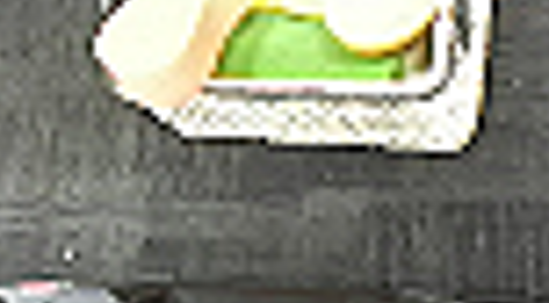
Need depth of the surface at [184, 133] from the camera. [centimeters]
86.6
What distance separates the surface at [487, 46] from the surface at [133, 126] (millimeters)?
483
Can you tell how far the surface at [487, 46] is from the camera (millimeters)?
745
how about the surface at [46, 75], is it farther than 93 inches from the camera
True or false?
False.
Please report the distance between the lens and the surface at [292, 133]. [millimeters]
772
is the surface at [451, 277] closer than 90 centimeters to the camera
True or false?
True.
